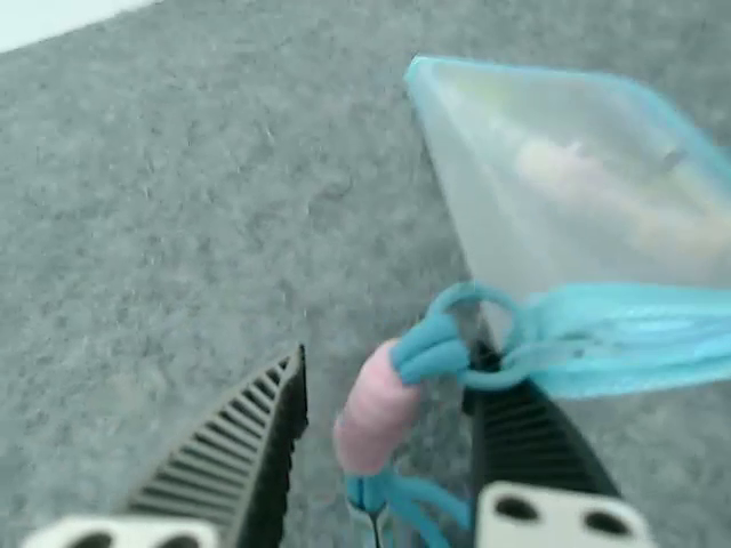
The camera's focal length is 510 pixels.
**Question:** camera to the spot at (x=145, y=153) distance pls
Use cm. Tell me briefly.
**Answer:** The spot at (x=145, y=153) sits about 28.1 centimetres away.

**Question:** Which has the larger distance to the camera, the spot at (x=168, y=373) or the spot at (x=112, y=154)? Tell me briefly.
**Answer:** It's the spot at (x=112, y=154).

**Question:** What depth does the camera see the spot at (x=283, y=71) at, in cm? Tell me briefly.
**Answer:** 30.6 centimetres or so.

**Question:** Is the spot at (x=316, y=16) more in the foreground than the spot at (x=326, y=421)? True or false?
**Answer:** false

